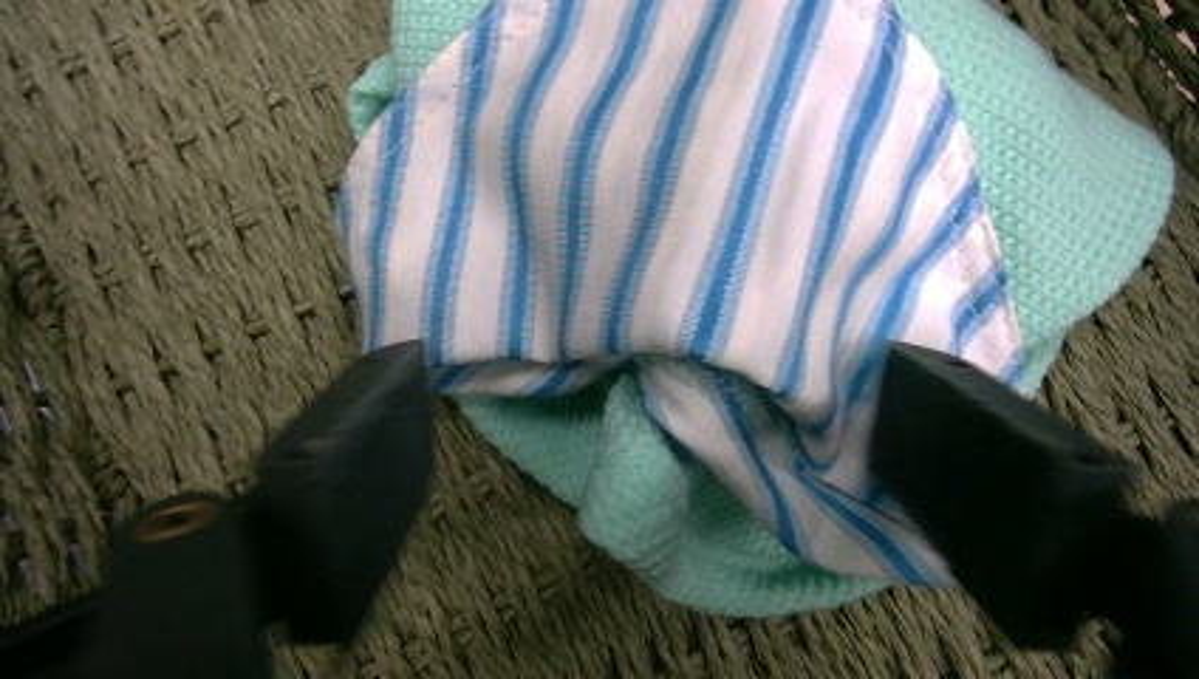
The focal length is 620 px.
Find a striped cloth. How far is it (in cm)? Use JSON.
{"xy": [663, 196], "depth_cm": 8.7}
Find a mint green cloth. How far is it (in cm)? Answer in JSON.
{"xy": [1075, 171], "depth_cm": 10.6}
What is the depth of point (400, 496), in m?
0.079
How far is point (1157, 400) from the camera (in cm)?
13.7
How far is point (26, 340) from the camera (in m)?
0.130
